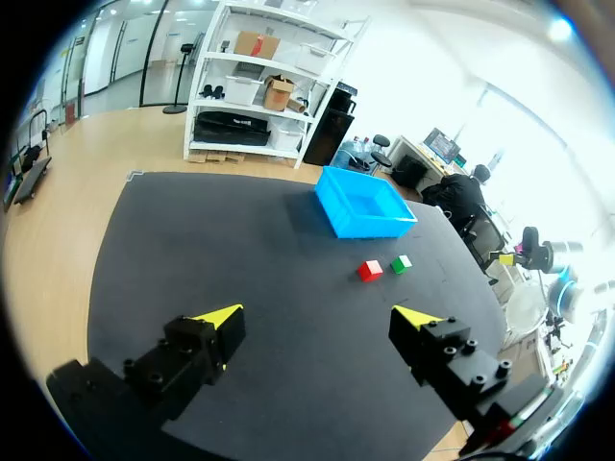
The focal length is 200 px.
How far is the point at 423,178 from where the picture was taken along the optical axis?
9.317 ft

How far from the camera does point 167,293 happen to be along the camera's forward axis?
0.204 m

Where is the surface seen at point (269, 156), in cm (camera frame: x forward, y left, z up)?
(191.5, 48.0, 80.6)

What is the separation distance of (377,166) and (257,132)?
152.0 cm

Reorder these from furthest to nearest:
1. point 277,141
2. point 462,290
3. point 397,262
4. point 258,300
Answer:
point 277,141 > point 462,290 > point 397,262 > point 258,300

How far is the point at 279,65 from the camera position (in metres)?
1.143

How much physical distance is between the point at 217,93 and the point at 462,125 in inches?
141.41

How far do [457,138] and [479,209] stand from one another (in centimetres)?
199.9

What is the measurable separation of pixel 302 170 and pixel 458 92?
2.924 m

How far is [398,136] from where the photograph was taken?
247.4 cm

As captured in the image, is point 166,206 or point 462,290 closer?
point 166,206

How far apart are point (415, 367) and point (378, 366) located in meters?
0.243

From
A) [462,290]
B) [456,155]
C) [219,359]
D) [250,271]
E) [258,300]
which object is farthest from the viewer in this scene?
[456,155]

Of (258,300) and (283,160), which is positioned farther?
(283,160)

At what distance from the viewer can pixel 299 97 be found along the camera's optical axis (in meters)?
1.612

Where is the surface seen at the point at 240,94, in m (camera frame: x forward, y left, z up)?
(1.179, 0.573, 1.061)

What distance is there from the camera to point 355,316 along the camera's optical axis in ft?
1.001

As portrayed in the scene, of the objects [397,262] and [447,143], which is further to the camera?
[447,143]

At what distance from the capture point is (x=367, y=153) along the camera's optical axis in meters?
2.301

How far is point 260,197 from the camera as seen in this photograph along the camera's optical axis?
409 millimetres

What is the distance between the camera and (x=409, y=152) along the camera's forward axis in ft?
8.885

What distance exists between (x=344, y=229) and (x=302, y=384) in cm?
28.8

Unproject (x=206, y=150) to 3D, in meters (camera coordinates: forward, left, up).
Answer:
(1.509, 0.993, 0.763)
